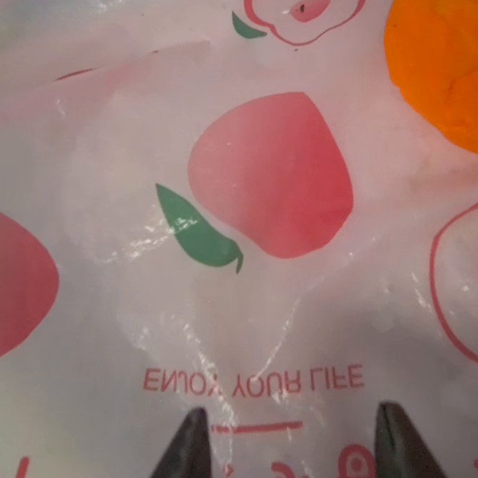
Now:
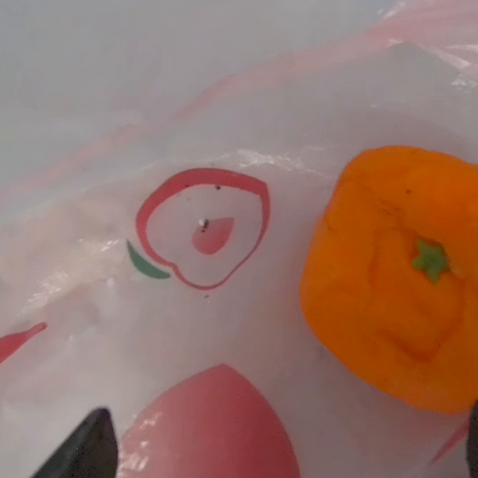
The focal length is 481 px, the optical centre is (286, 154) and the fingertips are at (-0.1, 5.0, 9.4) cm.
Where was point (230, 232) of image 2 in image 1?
[325, 7]
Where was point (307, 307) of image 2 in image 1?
[388, 27]
